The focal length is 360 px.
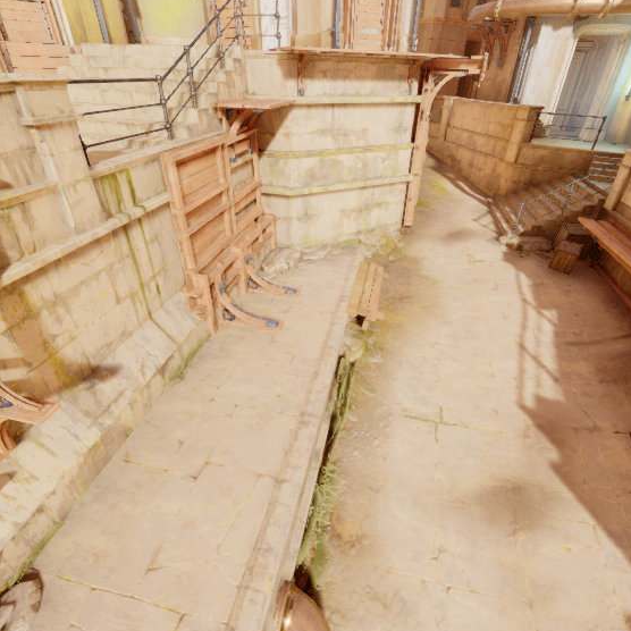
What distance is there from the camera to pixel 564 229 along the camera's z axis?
1004cm

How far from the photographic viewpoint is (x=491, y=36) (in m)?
14.0

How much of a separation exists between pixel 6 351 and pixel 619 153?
15.9m

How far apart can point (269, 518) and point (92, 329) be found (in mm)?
3473

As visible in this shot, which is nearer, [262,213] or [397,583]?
[397,583]

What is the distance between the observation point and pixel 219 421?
5848mm

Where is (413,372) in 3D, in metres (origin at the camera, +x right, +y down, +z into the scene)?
(2.13, 1.23, 7.85)

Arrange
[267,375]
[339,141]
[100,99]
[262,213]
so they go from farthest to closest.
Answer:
1. [262,213]
2. [339,141]
3. [100,99]
4. [267,375]

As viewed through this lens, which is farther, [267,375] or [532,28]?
[532,28]

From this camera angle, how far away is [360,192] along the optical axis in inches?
427

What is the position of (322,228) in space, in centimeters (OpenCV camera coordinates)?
(23, -265, 1092)

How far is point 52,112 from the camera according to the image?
405cm

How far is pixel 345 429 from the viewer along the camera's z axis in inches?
267

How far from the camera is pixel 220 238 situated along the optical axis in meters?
8.15

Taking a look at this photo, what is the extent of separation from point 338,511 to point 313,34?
11.9 m

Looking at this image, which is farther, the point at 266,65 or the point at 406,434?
the point at 266,65

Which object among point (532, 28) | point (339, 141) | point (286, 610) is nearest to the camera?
point (286, 610)

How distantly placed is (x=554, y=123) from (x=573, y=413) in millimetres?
14838

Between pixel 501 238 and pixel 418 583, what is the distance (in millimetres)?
9456

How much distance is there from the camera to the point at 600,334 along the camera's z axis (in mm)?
7963

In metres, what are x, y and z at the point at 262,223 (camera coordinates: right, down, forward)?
(-1.45, -2.58, 10.01)

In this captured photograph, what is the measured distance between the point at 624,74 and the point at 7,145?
17741 mm

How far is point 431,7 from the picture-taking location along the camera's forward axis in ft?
60.4
